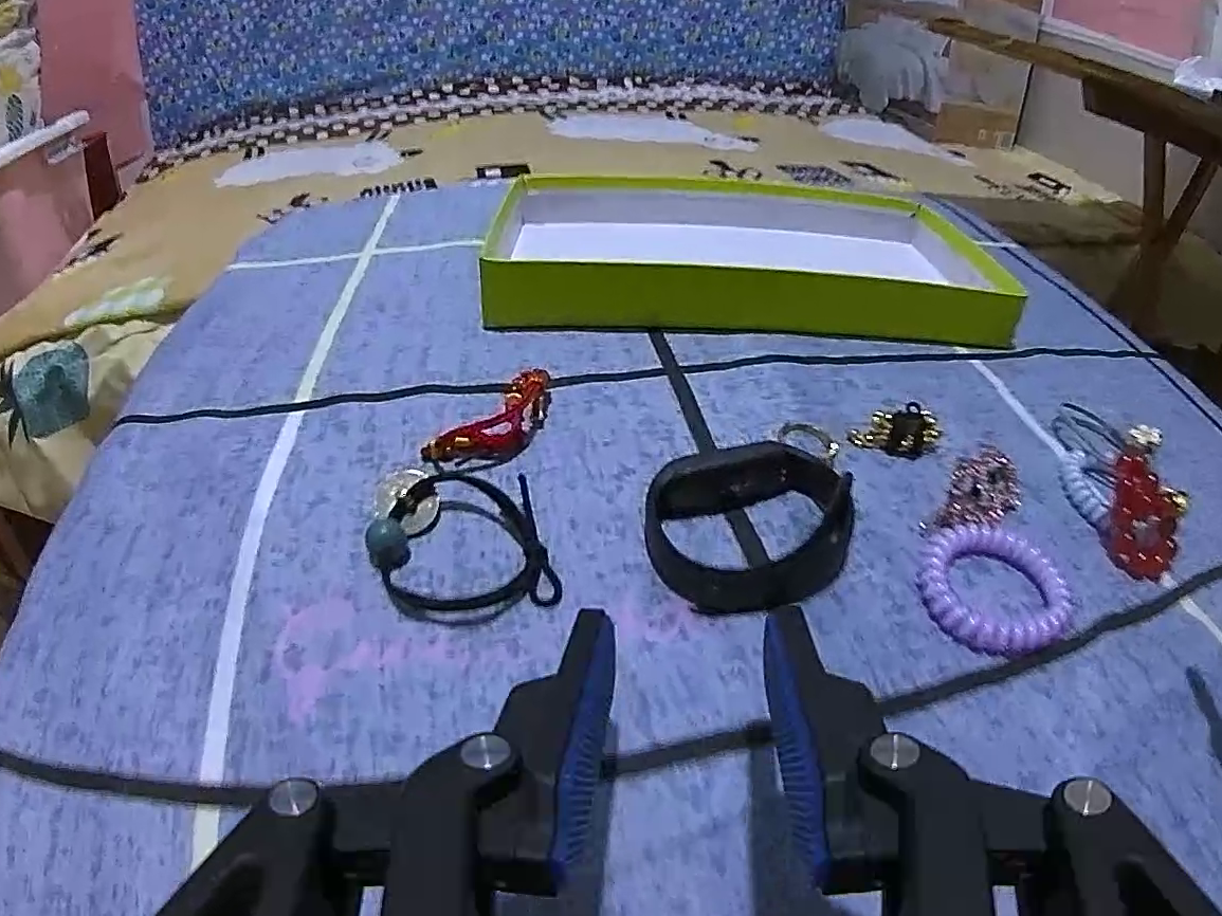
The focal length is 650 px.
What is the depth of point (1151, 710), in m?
0.15
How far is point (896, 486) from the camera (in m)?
0.23
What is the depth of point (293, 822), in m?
0.06
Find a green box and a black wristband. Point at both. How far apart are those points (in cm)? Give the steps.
Green box: at (862, 277), depth ≈ 29.1 cm
Black wristband: at (709, 482), depth ≈ 20.3 cm
Gap across the image ≈ 12.0 cm
Depth gap = 29.1 - 20.3 = 8.8 cm
Distance = √(gap across the image² + depth gap²) = √(12.0² + 8.8²) = 14.9 cm
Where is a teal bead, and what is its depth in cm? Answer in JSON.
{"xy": [386, 541], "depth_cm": 17.5}
